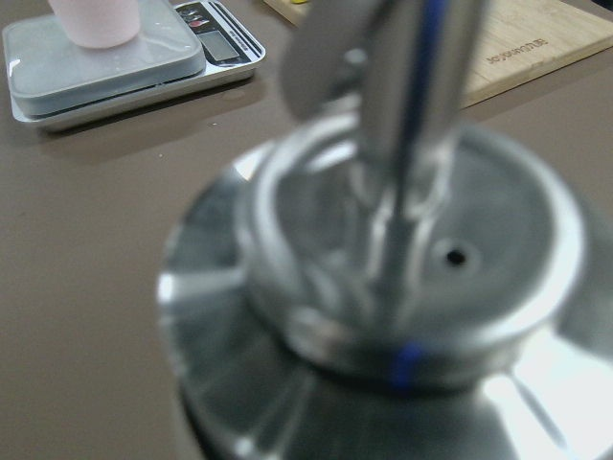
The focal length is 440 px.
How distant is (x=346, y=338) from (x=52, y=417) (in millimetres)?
166

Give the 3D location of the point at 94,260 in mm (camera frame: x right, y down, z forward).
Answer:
(-127, 19, 263)

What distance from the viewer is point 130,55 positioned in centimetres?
34.7

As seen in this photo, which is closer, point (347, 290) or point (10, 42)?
point (347, 290)

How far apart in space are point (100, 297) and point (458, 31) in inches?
8.84

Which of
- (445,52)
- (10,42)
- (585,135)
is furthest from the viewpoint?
(10,42)

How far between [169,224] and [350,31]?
207mm

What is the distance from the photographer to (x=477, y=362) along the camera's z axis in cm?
11.2

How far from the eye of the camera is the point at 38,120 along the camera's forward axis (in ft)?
1.057

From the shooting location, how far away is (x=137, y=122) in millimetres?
353

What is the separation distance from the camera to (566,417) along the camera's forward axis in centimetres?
10.8

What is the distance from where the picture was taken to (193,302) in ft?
0.438

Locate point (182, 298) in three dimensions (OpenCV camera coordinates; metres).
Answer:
(-0.038, 0.021, 0.135)

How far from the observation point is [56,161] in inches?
12.74

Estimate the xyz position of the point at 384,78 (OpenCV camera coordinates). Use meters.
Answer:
(0.019, -0.036, 0.107)

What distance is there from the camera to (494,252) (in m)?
0.131

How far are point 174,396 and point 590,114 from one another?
36.1cm

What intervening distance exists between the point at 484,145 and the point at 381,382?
94 millimetres

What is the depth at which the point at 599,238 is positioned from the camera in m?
0.174

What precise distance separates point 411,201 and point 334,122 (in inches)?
1.69

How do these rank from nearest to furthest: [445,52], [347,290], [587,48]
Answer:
[445,52]
[347,290]
[587,48]

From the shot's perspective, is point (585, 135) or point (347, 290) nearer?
point (347, 290)

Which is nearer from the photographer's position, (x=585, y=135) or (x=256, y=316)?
(x=256, y=316)
